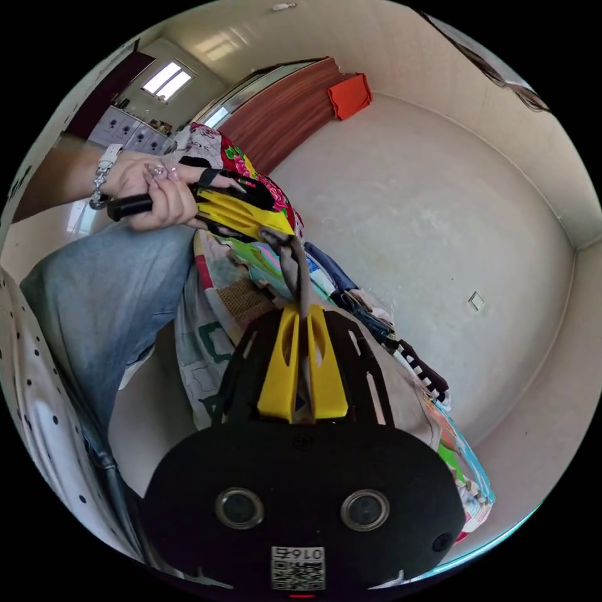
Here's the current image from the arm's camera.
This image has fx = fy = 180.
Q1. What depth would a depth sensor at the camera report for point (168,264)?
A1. 29.9 cm

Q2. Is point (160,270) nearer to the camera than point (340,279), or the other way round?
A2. point (160,270)

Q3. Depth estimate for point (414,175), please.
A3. 117.5 cm

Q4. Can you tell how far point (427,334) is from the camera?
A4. 118.2 cm

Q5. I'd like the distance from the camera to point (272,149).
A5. 144.8 cm

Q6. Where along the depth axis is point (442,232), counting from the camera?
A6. 112.1 cm

